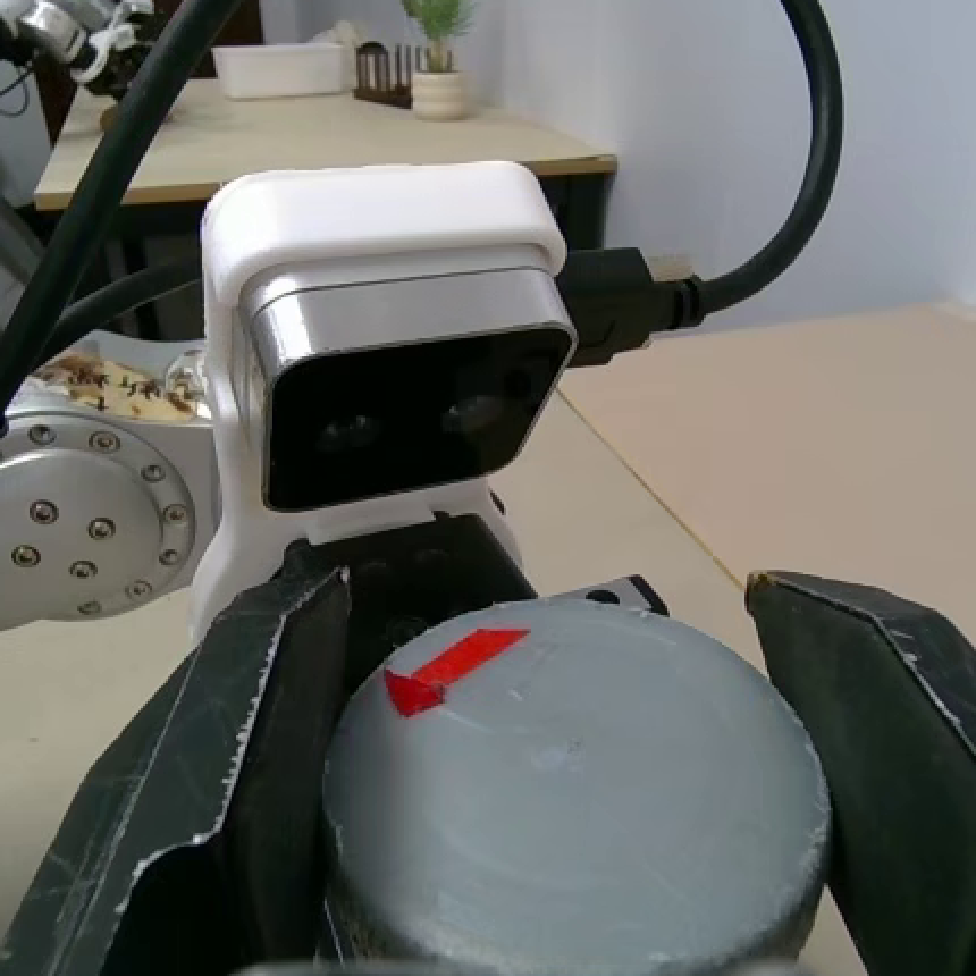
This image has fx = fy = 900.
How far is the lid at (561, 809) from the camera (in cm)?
7.8
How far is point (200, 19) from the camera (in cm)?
11.1
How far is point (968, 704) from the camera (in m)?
0.067
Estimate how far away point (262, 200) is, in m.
0.110
